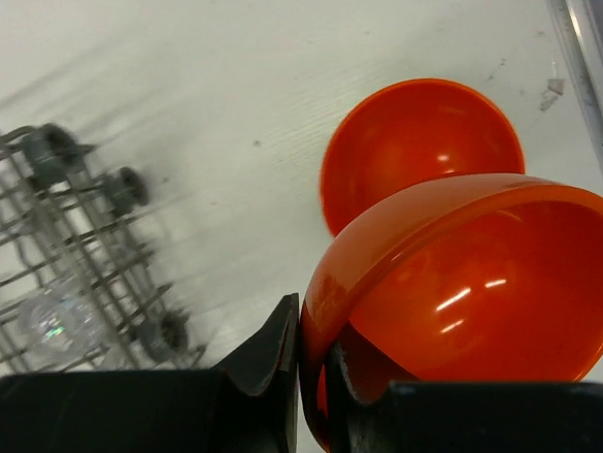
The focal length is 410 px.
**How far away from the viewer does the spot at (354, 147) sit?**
228 millimetres

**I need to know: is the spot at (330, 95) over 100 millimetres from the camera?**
yep

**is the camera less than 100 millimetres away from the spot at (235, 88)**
nope

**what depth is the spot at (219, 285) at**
321 millimetres

